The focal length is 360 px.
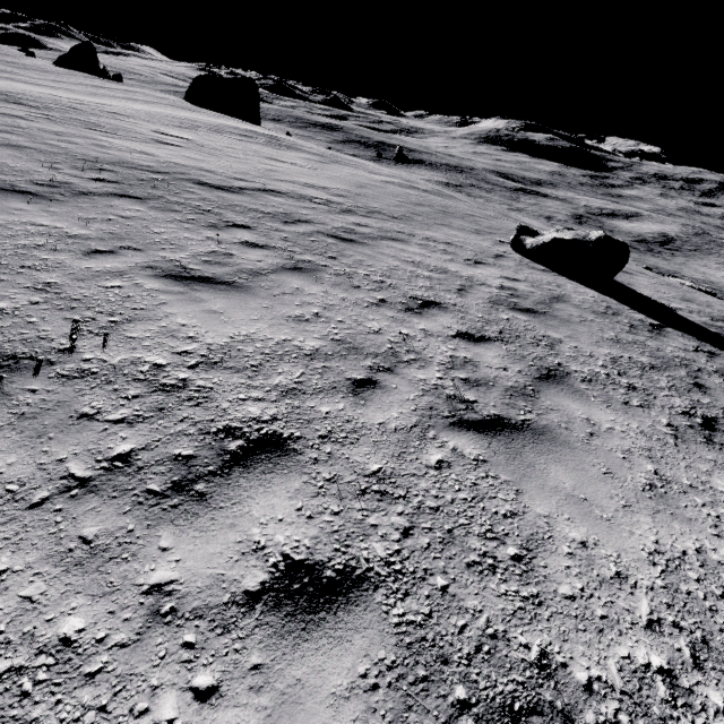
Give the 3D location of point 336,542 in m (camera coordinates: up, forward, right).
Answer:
(-1.12, 2.25, -0.16)

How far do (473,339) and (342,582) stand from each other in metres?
3.95

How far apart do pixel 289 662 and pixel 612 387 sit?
17.0 ft

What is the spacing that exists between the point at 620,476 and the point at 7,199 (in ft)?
29.8

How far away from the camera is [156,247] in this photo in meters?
5.47

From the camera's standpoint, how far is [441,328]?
531cm

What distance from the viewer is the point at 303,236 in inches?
296

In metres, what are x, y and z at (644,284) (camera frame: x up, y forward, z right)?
(2.55, 11.90, 9.28)

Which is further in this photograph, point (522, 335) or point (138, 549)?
point (522, 335)

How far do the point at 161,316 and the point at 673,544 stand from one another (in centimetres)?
515

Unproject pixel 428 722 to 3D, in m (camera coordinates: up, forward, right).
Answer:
(-1.64, 1.65, 0.30)

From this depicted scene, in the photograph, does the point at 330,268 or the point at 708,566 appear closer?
the point at 708,566

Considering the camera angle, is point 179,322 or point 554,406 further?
point 554,406

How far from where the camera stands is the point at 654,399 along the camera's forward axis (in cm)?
502

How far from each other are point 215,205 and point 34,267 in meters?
4.49

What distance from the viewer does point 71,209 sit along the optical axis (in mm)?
5926

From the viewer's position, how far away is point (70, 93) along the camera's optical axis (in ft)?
98.5

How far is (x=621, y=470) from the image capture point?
3.53m

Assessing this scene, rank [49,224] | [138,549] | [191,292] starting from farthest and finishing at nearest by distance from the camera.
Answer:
[49,224] > [191,292] > [138,549]

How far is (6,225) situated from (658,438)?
28.8 feet

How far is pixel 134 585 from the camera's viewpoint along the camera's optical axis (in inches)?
71.8

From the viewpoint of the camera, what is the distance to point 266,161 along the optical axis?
15781 millimetres

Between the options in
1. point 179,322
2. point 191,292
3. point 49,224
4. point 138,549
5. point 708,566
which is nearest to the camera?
point 138,549
